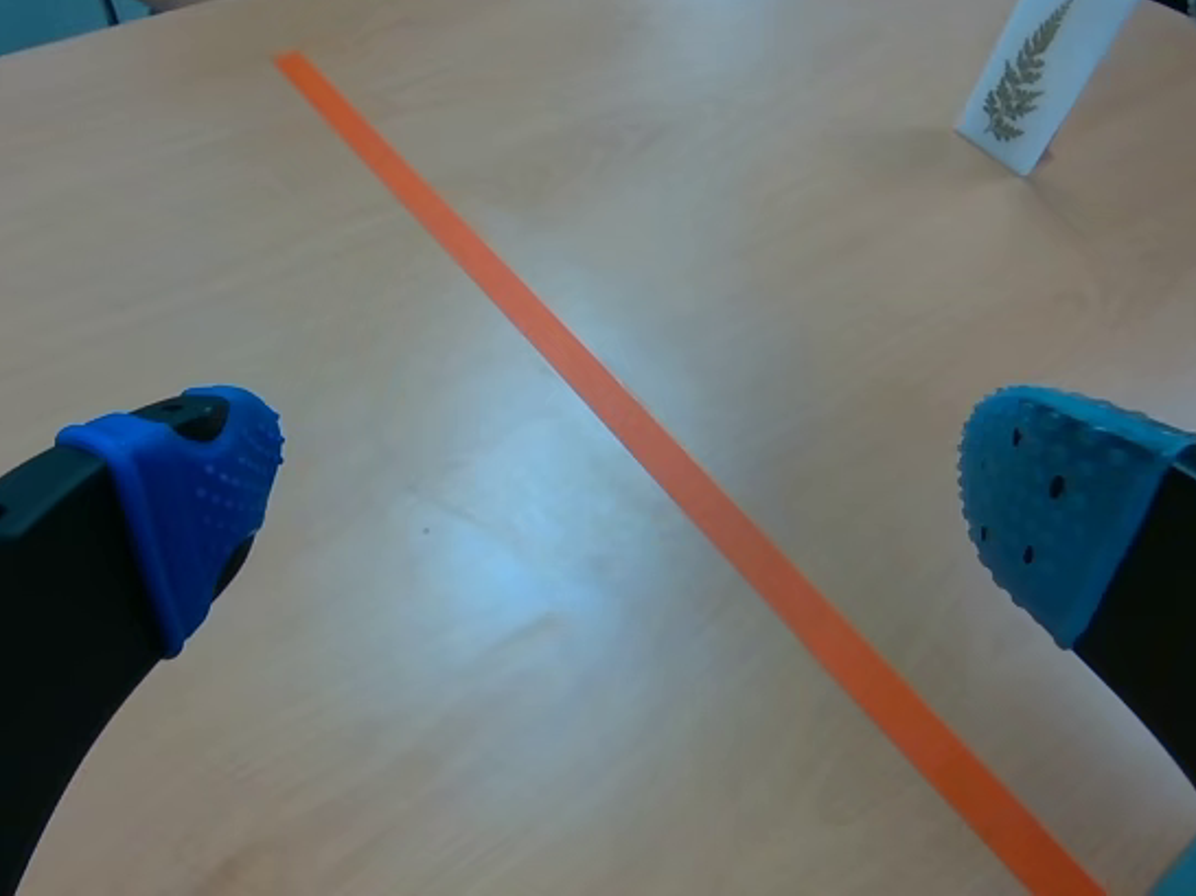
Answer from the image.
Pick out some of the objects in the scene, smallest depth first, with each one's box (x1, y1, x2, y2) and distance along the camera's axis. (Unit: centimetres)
dark blue object: [57, 386, 285, 657], 9.6 cm
orange tape strip: [276, 53, 1104, 896], 28.6 cm

